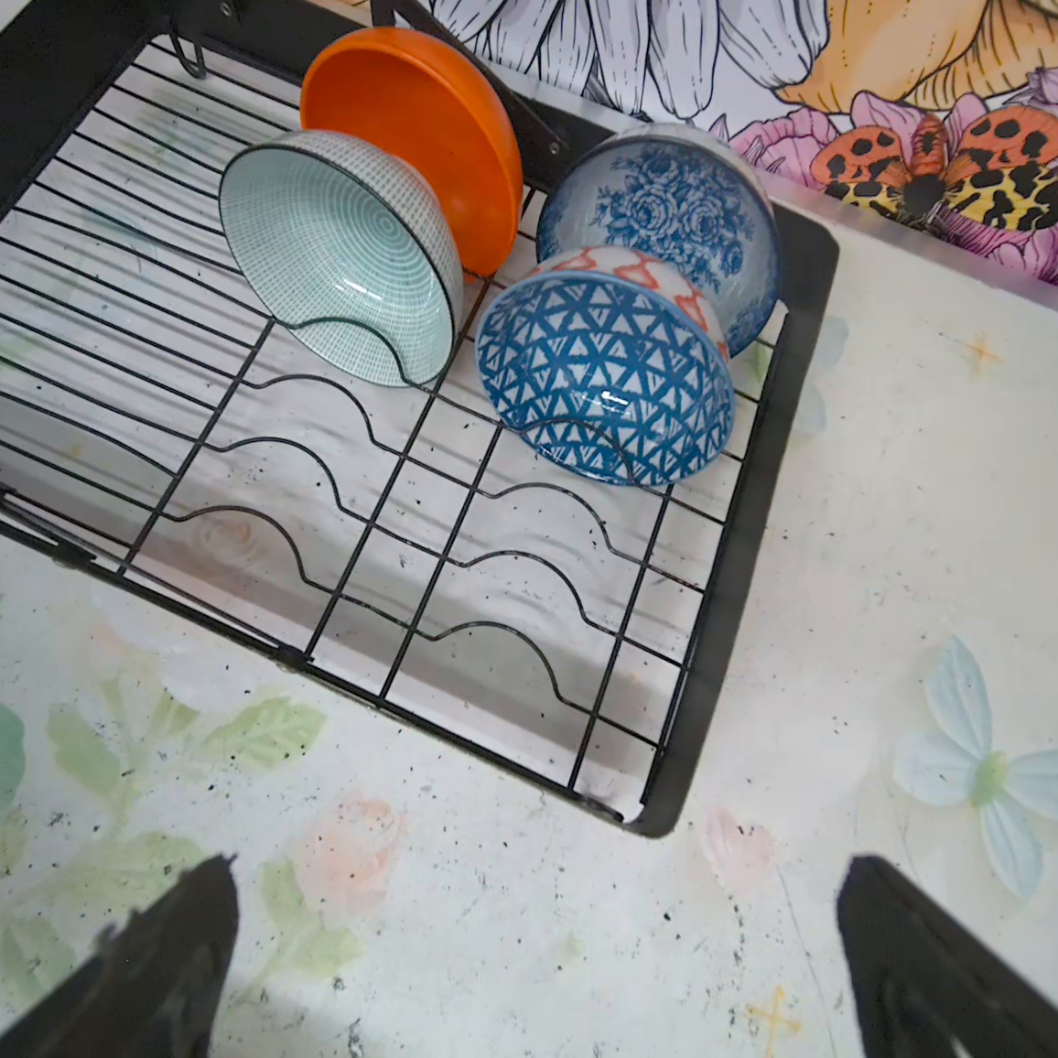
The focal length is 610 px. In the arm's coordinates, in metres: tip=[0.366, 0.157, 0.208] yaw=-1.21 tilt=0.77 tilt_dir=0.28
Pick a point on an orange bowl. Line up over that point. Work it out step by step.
Orange bowl: at (390, 87)
Going straight down, the gripper lands at: (498, 796)
Offset right in the image ≈ -0.057 m
Offset up in the image ≈ 0.282 m
Image right, in the arm's axes = (cos(yaw), sin(yaw)) = (cos(-1.21), sin(-1.21)) = (0.353, -0.936)
Image up, in the arm's axes = (-sin(yaw), cos(yaw)) = (0.936, 0.353)
Move = offset right × image right + offset up × image up = -0.057 × (0.353, -0.936) + 0.282 × (0.936, 0.353) = (0.244, 0.153) m
New position = tip + move = (0.366, 0.157) + (0.244, 0.153) = (0.610, 0.310) m
Distance to move = √(0.244² + 0.153²) = 0.288 m
Already lined up (within 0.02 m)? 0.288 ≥ 0.02, so no
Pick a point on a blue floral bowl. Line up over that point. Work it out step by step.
Blue floral bowl: at (664, 194)
Going straight down, the gripper lands at: (498, 796)
Offset right in the image ≈ 0.077 m
Offset up in the image ≈ 0.269 m
Image right, in the arm's axes = (cos(yaw), sin(yaw)) = (cos(-1.21), sin(-1.21)) = (0.353, -0.936)
Image up, in the arm's axes = (-sin(yaw), cos(yaw)) = (0.936, 0.353)
Move = offset right × image right + offset up × image up = 0.077 × (0.353, -0.936) + 0.269 × (0.936, 0.353) = (0.279, 0.023) m
New position = tip + move = (0.366, 0.157) + (0.279, 0.023) = (0.645, 0.180) m
Distance to move = √(0.279² + 0.023²) = 0.280 m
Already lined up (within 0.02 m)? 0.280 ≥ 0.02, so no
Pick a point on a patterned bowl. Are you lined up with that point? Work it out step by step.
Patterned bowl: at (603, 354)
Going straight down, the gripper lands at: (498, 796)
Offset right in the image ≈ 0.048 m
Offset up in the image ≈ 0.197 m
Image right, in the arm's axes = (cos(yaw), sin(yaw)) = (cos(-1.21), sin(-1.21)) = (0.353, -0.936)
Image up, in the arm's axes = (-sin(yaw), cos(yaw)) = (0.936, 0.353)
Move = offset right × image right + offset up × image up = 0.048 × (0.353, -0.936) + 0.197 × (0.936, 0.353) = (0.201, 0.025) m
New position = tip + move = (0.366, 0.157) + (0.201, 0.025) = (0.567, 0.182) m
Distance to move = √(0.201² + 0.025²) = 0.203 m
Lined up (within 0.02 m)? 0.203 ≥ 0.02, so no
